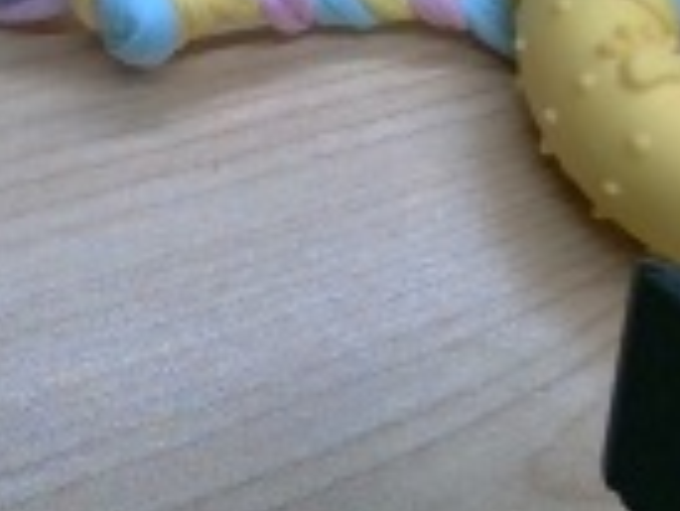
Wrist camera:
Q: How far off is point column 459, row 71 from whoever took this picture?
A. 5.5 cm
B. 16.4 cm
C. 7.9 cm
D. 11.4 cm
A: B
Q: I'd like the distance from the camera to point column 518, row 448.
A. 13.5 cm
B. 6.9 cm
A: A
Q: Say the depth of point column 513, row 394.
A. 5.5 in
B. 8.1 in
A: A
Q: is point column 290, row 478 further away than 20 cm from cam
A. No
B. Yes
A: A
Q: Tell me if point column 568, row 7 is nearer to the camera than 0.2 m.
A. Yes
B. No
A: A
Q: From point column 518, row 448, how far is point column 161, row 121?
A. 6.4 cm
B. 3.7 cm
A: A
